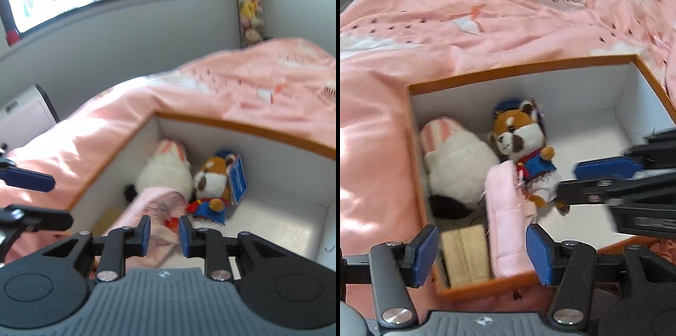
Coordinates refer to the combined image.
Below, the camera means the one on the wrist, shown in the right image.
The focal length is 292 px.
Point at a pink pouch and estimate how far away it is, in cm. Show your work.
Location: (509, 214)
Opposite edges: (487, 221), (535, 216)
Span in the image = √((535 − 487)² + (221 − 216)²) = 48 px
True span ≈ 4.4 cm
Depth = focal length × true span / span in the image = 292 × 4.4 / 48 = 26.8 cm
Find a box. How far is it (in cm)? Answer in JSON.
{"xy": [522, 69], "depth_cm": 32.1}
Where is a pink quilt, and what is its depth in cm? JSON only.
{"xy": [502, 10], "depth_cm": 60.7}
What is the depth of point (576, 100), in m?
0.389
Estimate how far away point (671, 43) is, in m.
0.592
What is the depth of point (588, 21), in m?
0.604
